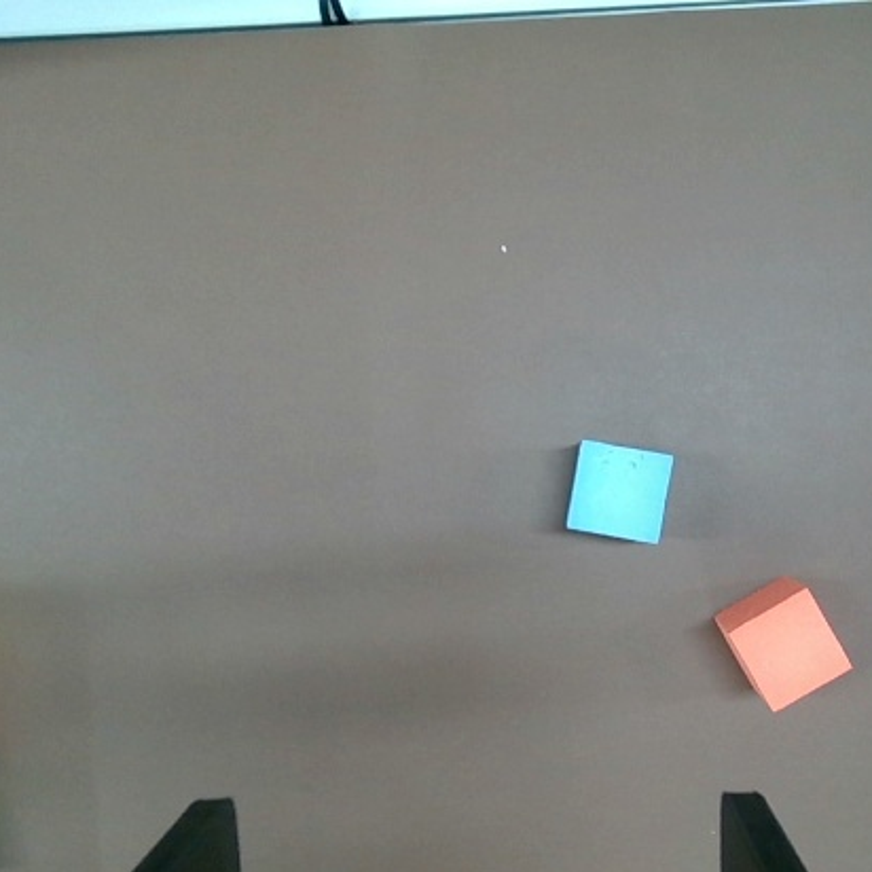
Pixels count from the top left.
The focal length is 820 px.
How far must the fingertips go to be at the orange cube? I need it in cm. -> 41.1 centimeters
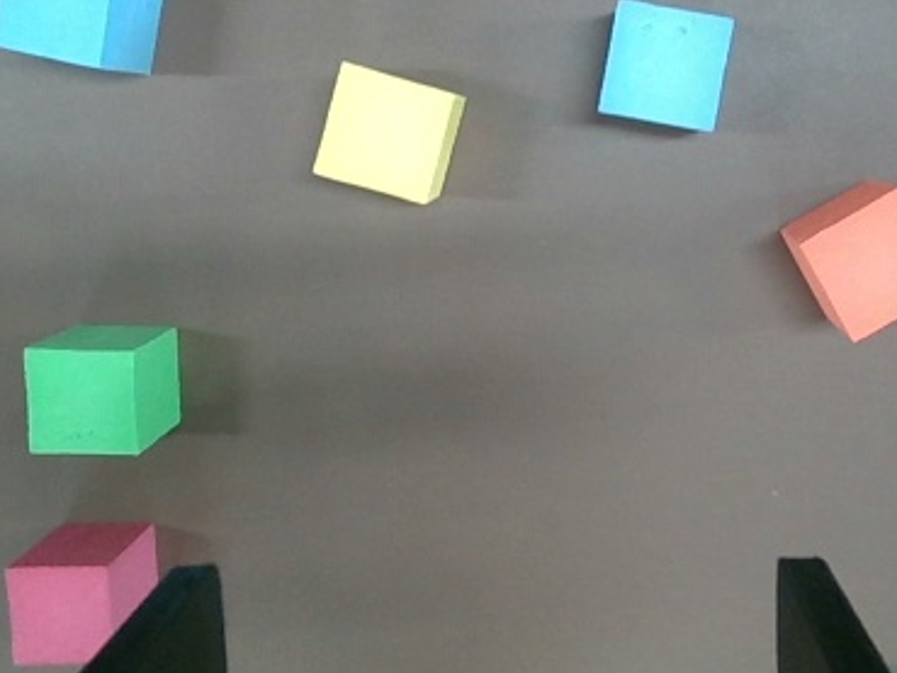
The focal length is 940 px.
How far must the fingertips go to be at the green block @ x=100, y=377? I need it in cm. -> 42.0 centimeters
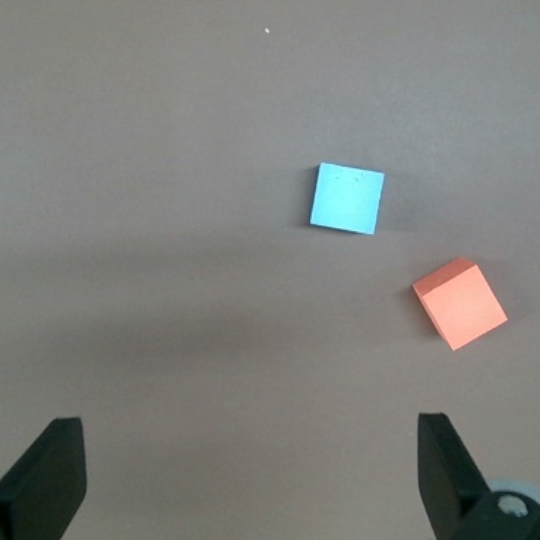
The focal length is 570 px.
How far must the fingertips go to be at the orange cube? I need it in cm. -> 41.2 centimeters
